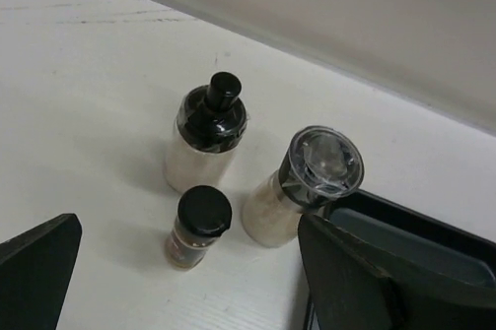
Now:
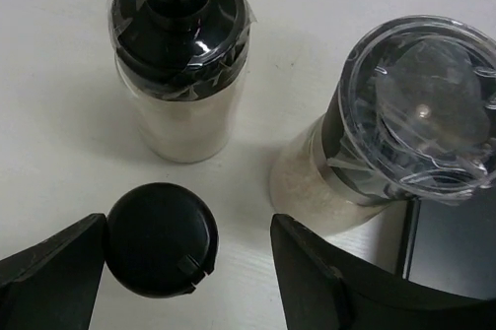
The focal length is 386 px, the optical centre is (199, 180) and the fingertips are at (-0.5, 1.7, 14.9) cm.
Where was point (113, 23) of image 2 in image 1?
[185, 110]
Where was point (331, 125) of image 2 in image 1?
[284, 167]
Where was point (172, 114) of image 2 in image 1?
[195, 163]
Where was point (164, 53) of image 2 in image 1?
[207, 127]
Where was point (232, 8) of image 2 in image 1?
[239, 114]
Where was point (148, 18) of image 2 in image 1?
[201, 111]
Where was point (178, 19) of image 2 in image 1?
[217, 113]
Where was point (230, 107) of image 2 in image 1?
[226, 164]
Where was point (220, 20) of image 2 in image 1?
[232, 118]
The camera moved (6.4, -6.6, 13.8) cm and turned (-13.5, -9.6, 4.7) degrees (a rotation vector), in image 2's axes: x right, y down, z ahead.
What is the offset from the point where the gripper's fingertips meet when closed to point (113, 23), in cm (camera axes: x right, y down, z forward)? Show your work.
Match in image 1: (185, 110)
Lens distortion: small
Corrected for the turn = (185, 110) rotated by (13.5, 9.6, -4.7) degrees = (241, 8)
Parallax in x = 241 − 113 = 128 px
Pixels from centre = 241 − 199 = 42 px
Depth = (focal length × move right − pixels from centre × move ahead) / parallax = (386 × 6.4 − 42 × 13.8) / 128 = (2470.4 − 579.6) / 128 = 1890.8 / 128 = 14.8 cm
Right of the camera = (x − centre x) × depth / focal length = (113 − 199) × 14.8 / 386 = -3.3 cm
Down from the camera = (y − centre y) × depth / focal length = (23 − 180) × 14.8 / 386 = -6.0 cm
Offset = (right, down, depth) − fingertips = (-3.3, -6.0, 14.8) − (-0.5, 1.7, 14.9) = (-2.8, -7.7, -0.1) cm
Between the fingers? no
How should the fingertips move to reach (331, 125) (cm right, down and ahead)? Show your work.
Match in image 1: (284, 167)
Lens distortion: small
Corrected for the turn = (284, 167) rotated by (13.5, 9.6, -4.7) degrees = (355, 59)
Parallax in y = 59 − 125 = -66 px
Pixels from centre = 59 − 180 = -121 px
Depth = (focal length × move down − pixels from centre × move ahead) / parallax = (386 × (-6.6) − (-121) × 13.8) / (-66) = (-2547.6 − (-1669.8)) / (-66) = -877.8 / (-66) = 13.3 cm
Right of the camera = (x − centre x) × depth / focal length = (331 − 199) × 13.3 / 386 = 4.5 cm
Down from the camera = (y − centre y) × depth / focal length = (125 − 180) × 13.3 / 386 = -1.9 cm
Offset = (right, down, depth) − fingertips = (4.5, -1.9, 13.3) − (-0.5, 1.7, 14.9) = (5.0, -3.6, -1.6) cm
Between the fingers? no
